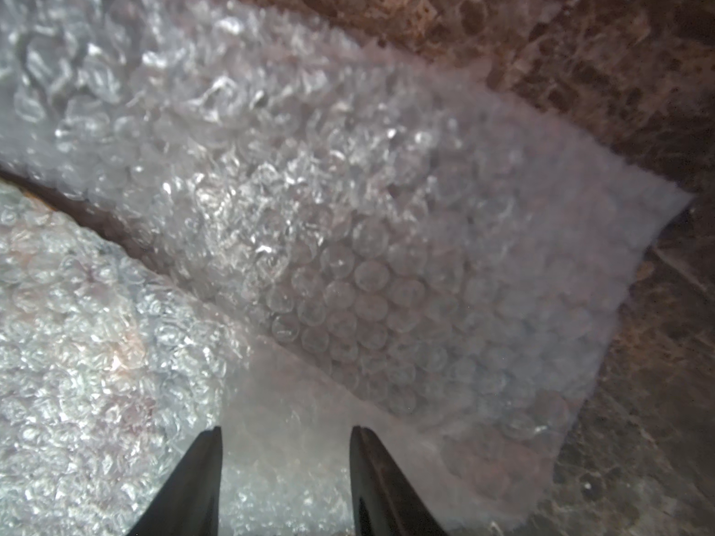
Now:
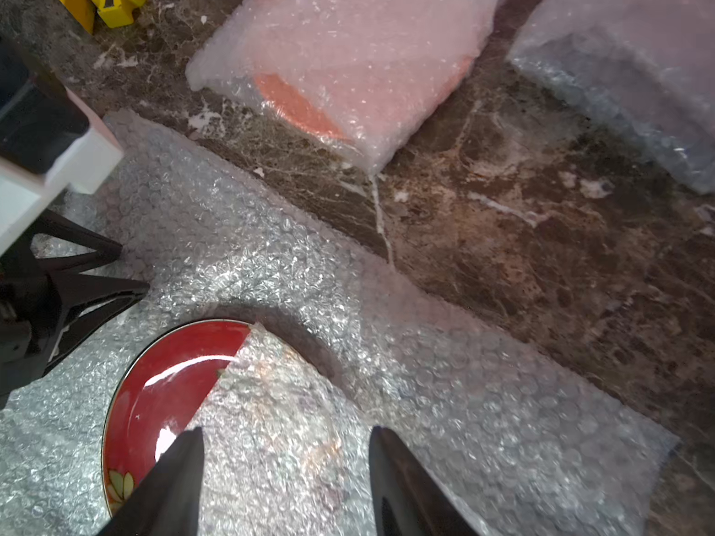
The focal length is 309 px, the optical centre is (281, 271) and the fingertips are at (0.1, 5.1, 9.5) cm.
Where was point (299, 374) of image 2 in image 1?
[62, 238]
